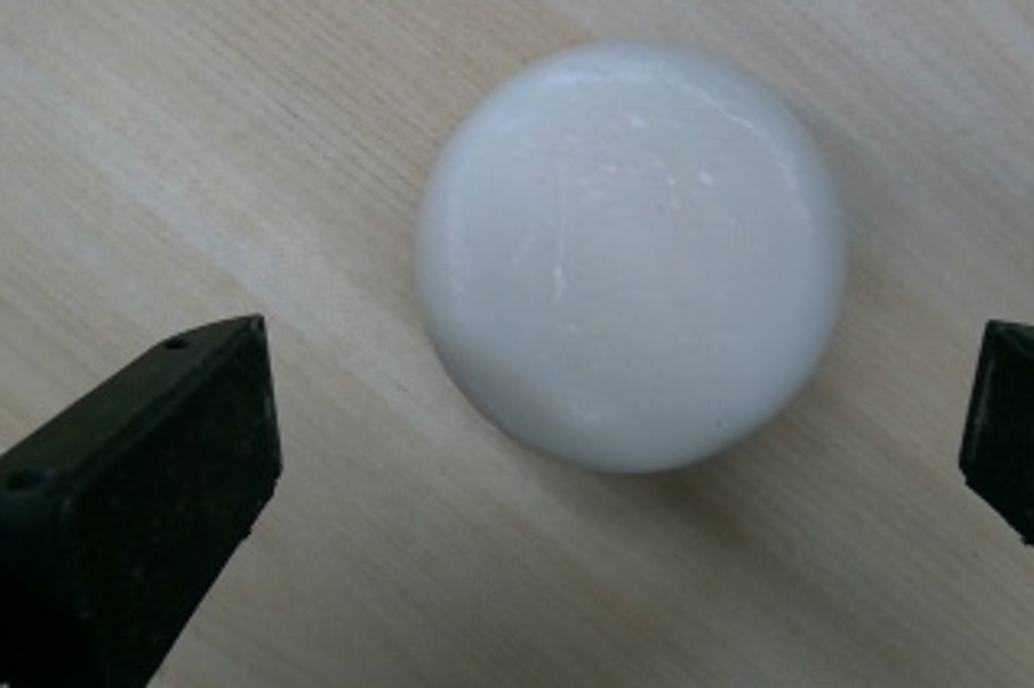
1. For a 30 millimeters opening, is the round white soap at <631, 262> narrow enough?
Nope
